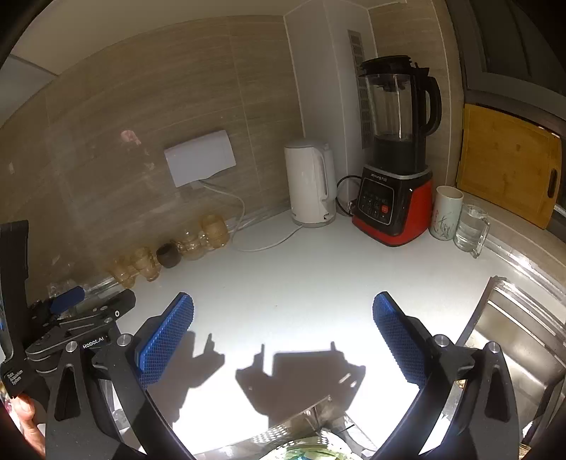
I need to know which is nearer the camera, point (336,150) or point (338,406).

point (338,406)

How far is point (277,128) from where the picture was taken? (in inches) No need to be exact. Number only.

26

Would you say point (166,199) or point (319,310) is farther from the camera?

point (166,199)

